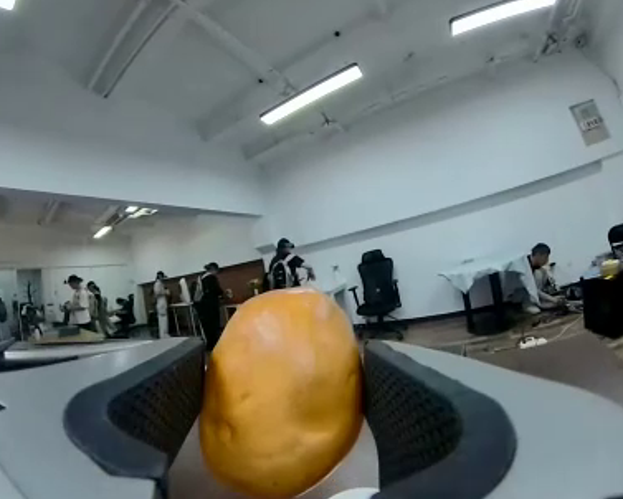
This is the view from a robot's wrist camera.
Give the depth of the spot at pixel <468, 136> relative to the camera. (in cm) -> 309.7 centimeters, roughly.
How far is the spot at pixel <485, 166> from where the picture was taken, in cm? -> Depth: 305.2 centimeters.
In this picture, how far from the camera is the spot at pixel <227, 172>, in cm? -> 389.6 centimeters, roughly.
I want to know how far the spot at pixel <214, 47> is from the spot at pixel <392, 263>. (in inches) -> roughly 144.6 inches
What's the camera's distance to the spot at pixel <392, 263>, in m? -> 3.705 meters from the camera.
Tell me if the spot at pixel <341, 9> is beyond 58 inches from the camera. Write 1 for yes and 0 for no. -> 1
